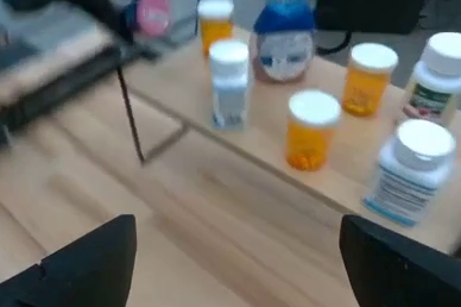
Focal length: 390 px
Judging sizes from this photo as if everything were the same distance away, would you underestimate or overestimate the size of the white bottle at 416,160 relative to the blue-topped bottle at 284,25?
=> overestimate
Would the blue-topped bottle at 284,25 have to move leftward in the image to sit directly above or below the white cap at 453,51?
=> no
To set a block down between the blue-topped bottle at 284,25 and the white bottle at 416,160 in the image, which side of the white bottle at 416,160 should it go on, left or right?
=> left
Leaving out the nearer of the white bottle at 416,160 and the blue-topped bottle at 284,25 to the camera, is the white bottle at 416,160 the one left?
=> no
